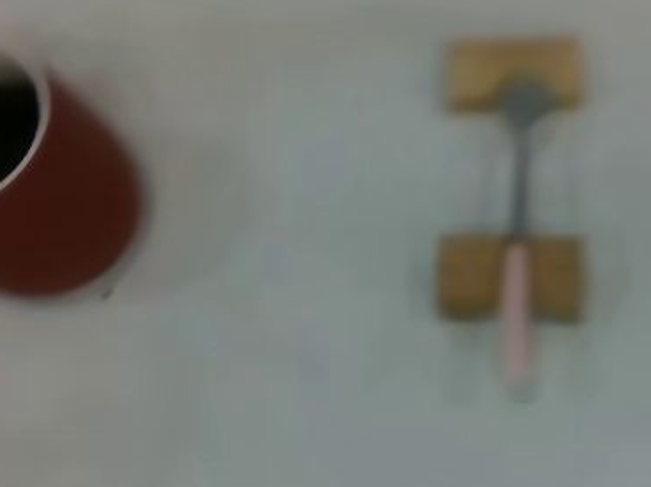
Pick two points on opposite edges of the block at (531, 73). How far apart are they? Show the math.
Actual size ≈ 6.4 cm
Edges: (446, 77), (582, 72)
Apparent size = √((582 - 446)² + (77 - 72)²) = 136 px
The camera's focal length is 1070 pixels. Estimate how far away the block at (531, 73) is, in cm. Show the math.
Depth = focal length × actual size / apparent size = 1070 × 6.4 / 136 = 50.4 cm
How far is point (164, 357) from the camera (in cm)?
49.0
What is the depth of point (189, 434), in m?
0.476
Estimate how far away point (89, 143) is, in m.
0.453
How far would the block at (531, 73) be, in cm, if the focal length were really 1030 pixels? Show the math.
Depth = focal length × actual size / apparent size = 1030 × 6.4 / 136 = 48.5 cm
